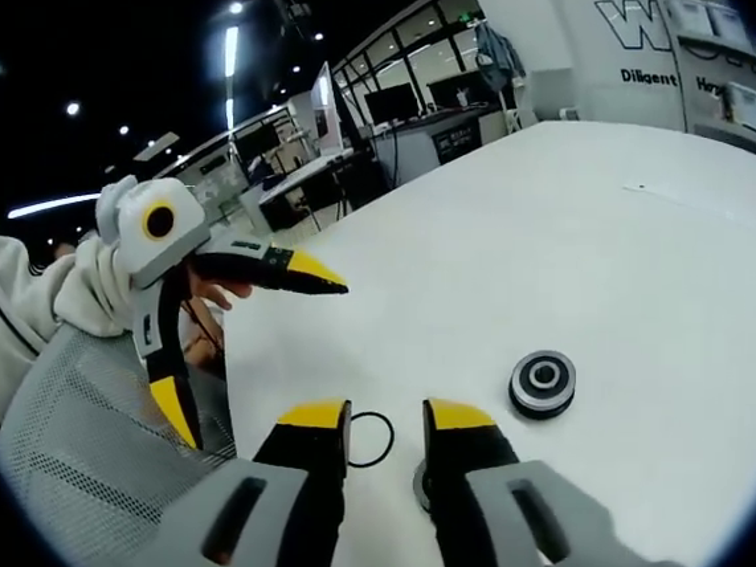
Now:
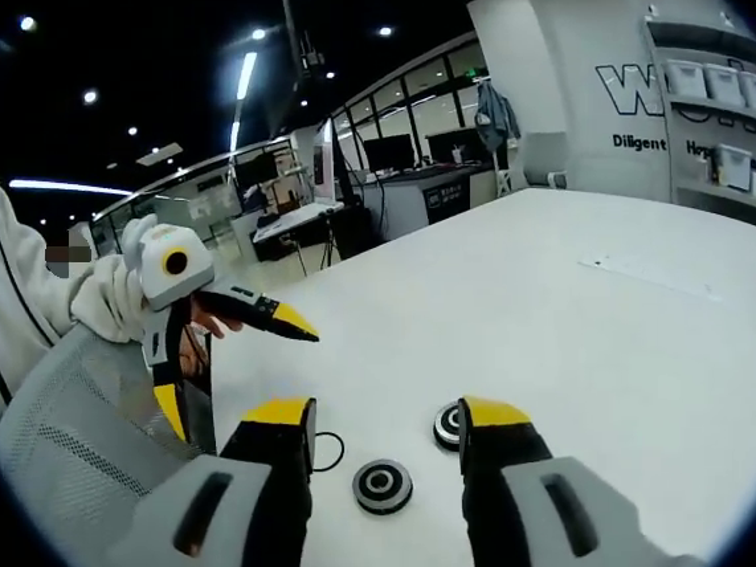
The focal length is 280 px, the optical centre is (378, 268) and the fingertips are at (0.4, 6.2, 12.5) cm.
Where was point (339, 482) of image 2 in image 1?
[390, 479]
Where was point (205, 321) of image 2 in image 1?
[208, 291]
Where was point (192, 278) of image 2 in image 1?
[183, 239]
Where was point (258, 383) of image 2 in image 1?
[281, 353]
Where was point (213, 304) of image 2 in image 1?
[213, 267]
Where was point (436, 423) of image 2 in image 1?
[513, 384]
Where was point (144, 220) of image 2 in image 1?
[121, 183]
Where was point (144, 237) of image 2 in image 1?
[121, 201]
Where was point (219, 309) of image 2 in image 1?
[221, 273]
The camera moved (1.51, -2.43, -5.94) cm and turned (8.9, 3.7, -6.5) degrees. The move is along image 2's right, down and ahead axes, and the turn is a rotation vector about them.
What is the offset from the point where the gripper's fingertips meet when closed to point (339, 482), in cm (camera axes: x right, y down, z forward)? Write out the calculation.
Same point in image 1: (390, 479)
Lens distortion: too large to triangulate
Depth ≈ 17.2 cm
Right of the camera ≈ -3.1 cm
Down from the camera ≈ 17.0 cm
Offset = (right, down, depth) − fingertips = (-3.1, 17.0, 17.2) − (0.4, 6.2, 12.5) = (-3.5, 10.8, 4.7) cm
Between the fingers? no
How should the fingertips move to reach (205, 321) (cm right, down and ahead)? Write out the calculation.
Same point in image 1: (208, 291)
Lens distortion: too large to triangulate
Depth ≈ 28.7 cm
Right of the camera ≈ -20.8 cm
Down from the camera ≈ 6.4 cm
Offset = (right, down, depth) − fingertips = (-20.8, 6.4, 28.7) − (0.4, 6.2, 12.5) = (-21.2, 0.2, 16.2) cm
Between the fingers? no
